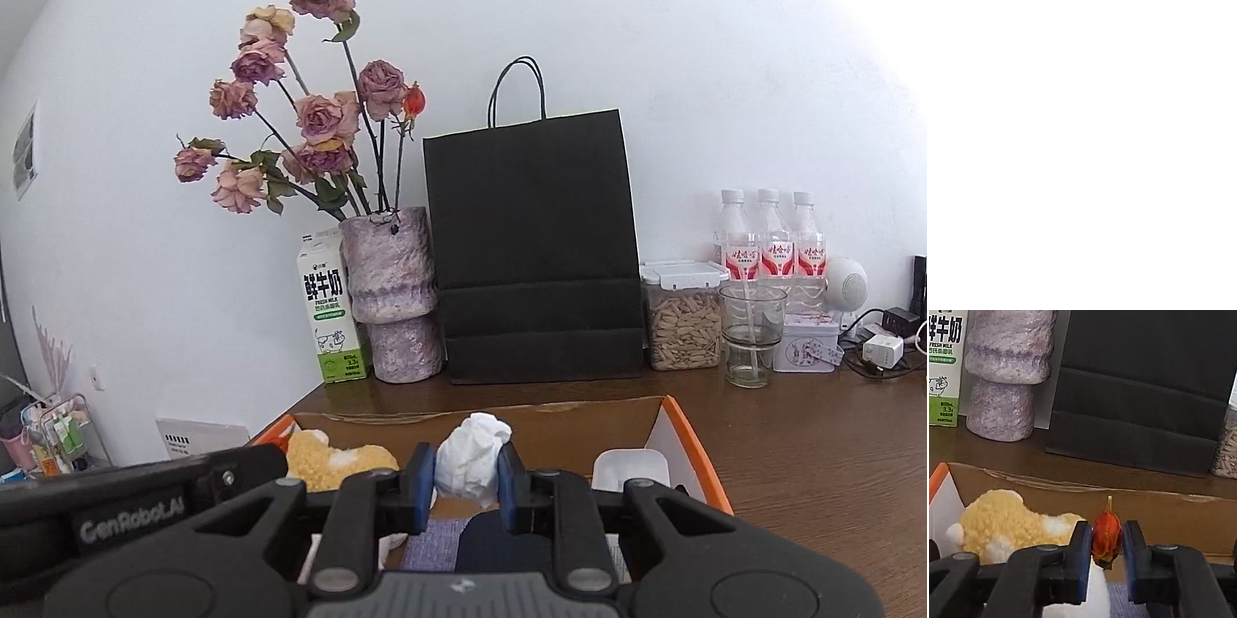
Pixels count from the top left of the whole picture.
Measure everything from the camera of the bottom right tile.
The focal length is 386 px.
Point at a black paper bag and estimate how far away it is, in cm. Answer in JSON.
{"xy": [1152, 363], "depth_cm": 53.3}
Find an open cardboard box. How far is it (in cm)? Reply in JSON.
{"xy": [1089, 497], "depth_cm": 34.3}
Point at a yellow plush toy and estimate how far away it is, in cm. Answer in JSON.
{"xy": [1003, 526], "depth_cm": 23.6}
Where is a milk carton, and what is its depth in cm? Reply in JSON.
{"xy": [940, 353], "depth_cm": 52.6}
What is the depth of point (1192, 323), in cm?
51.6
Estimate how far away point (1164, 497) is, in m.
0.35
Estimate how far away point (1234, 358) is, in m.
0.52
